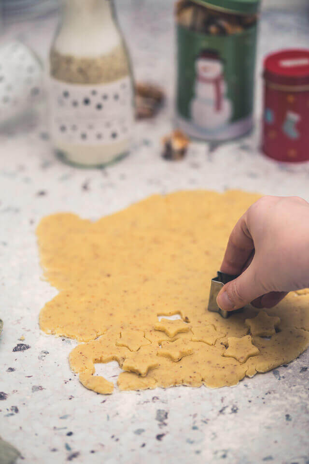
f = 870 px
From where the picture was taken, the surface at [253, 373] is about 528 mm away.
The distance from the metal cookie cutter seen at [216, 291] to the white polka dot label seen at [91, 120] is 202 mm.
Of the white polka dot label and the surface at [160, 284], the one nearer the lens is the surface at [160, 284].
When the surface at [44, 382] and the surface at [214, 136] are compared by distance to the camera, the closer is the surface at [44, 382].
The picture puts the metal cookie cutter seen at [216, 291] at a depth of 554 mm.
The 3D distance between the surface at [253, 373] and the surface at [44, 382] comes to 127 mm.
